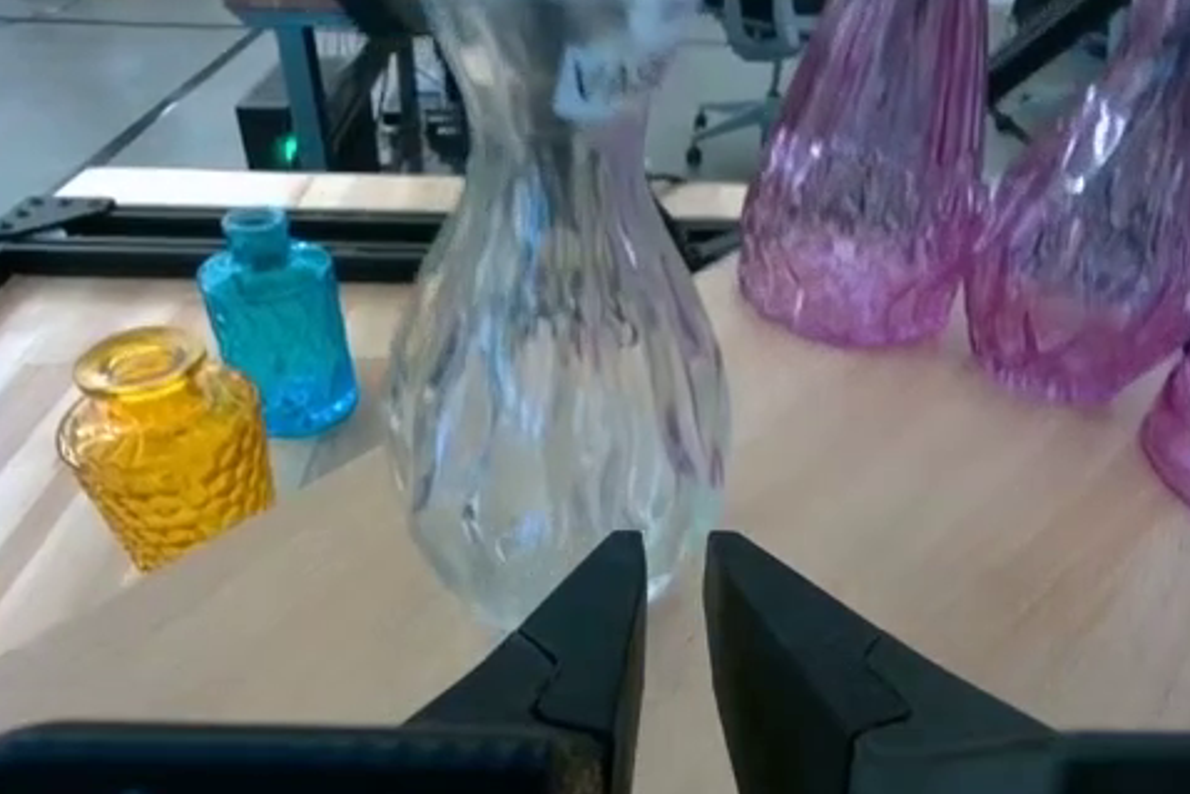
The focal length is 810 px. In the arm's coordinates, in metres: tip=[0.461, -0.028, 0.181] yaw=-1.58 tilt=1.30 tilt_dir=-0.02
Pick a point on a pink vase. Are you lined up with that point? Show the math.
Pink vase: pixel (862, 205)
Where the gripper would land if lowered straight down: (665, 758)
Gap right in the image ≈ 0.059 m
Gap up in the image ≈ 0.135 m
Image right, in the arm's axes = (cos(yaw), sin(yaw)) = (cos(-1.58), sin(-1.58)) = (-0.009, -1.000)
Image up, in the arm's axes = (-sin(yaw), cos(yaw)) = (1.000, -0.009)
Move = gap right × image right + gap up × image up = 0.059 × (-0.009, -1.000) + 0.135 × (1.000, -0.009) = (0.134, -0.060) m
New position = tip + move = (0.461, -0.028) + (0.134, -0.060) = (0.595, -0.088) m
Length of the move = √(0.134² + (-0.060)²) = 0.147 m
Lined up (within 0.02 m)? 0.147 ≥ 0.02, so no
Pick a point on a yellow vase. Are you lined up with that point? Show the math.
Yellow vase: pixel (160, 434)
Where the gripper would land if lowered straight down: (665, 758)
Gap right in the image ≈ -0.177 m
Gap up in the image ≈ 0.164 m
Image right, in the arm's axes = (cos(yaw), sin(yaw)) = (cos(-1.58), sin(-1.58)) = (-0.009, -1.000)
Image up, in the arm's axes = (-sin(yaw), cos(yaw)) = (1.000, -0.009)
Move = gap right × image right + gap up × image up = -0.177 × (-0.009, -1.000) + 0.164 × (1.000, -0.009) = (0.166, 0.176) m
New position = tip + move = (0.461, -0.028) + (0.166, 0.176) = (0.627, 0.148) m
Length of the move = √(0.166² + 0.176²) = 0.242 m
Lined up (within 0.02 m)? 0.242 ≥ 0.02, so no
